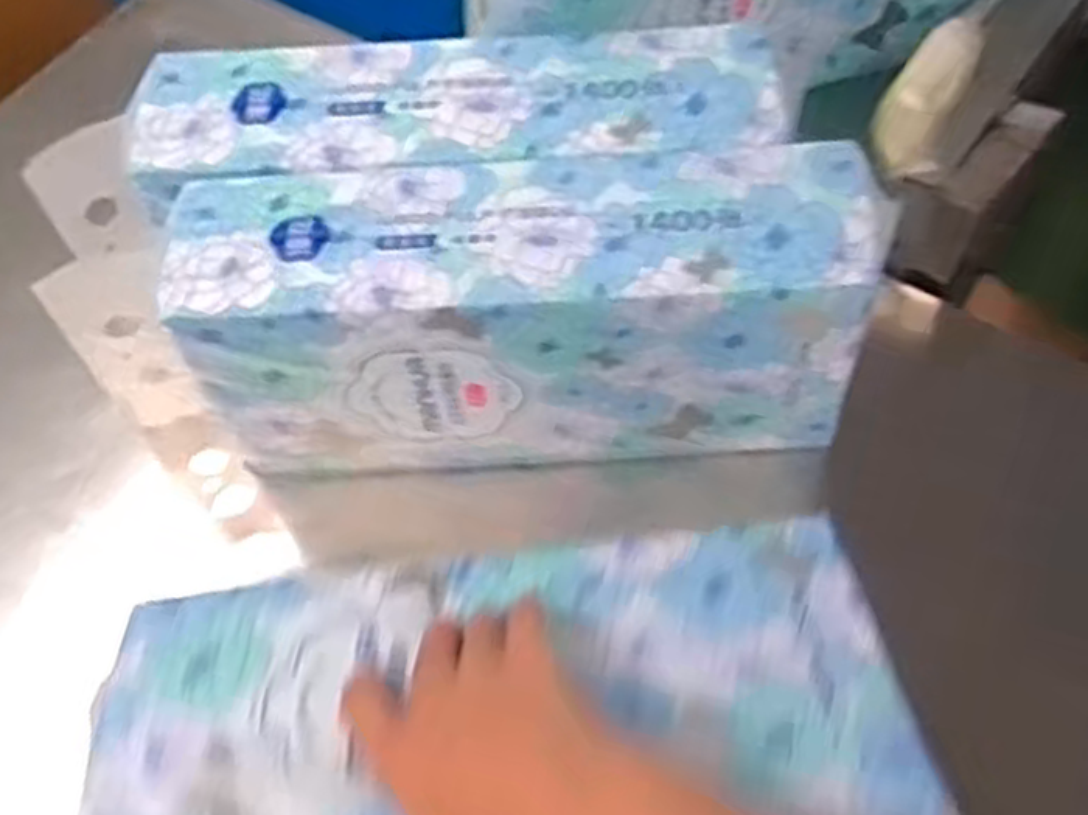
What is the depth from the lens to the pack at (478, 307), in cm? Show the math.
Edge pixels: (159, 317), (880, 279)
True size parallel to the image plane ≈ 38.4 cm
Size in the image = √((880 - 159)² + (317 - 279)²) = 722 px
Focal length ≈ 1140 px
Depth = focal length × true size / size in the image = 1140 × 38.4 / 722 = 60.6 cm
